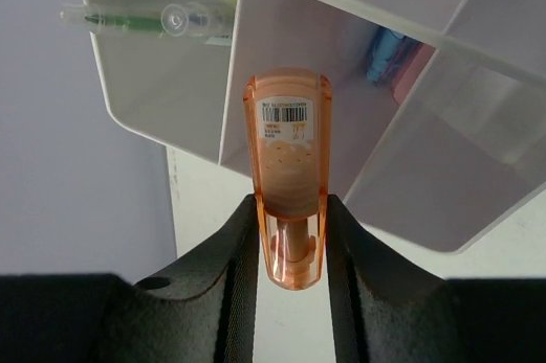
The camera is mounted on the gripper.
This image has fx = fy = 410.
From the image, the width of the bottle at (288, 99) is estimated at 2 centimeters.
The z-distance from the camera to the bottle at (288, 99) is 11 centimeters.
